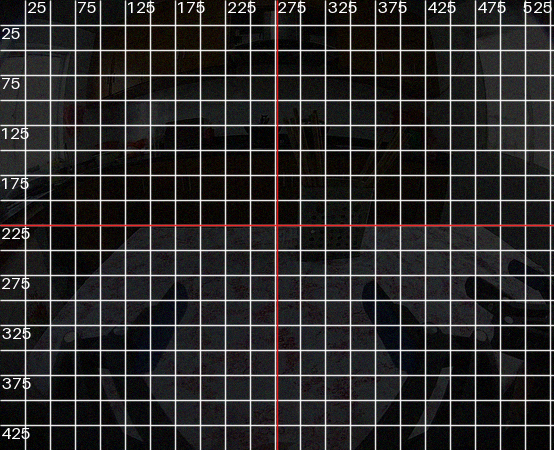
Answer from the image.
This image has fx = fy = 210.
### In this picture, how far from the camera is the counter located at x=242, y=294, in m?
around 0.31 meters

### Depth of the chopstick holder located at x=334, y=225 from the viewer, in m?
around 0.37 meters

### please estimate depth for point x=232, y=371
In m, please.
around 0.19 meters

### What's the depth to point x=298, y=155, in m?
around 0.29 meters

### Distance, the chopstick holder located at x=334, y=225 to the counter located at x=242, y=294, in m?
around 0.20 meters

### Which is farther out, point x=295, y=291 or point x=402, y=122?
point x=402, y=122

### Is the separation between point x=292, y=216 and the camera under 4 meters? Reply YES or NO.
YES

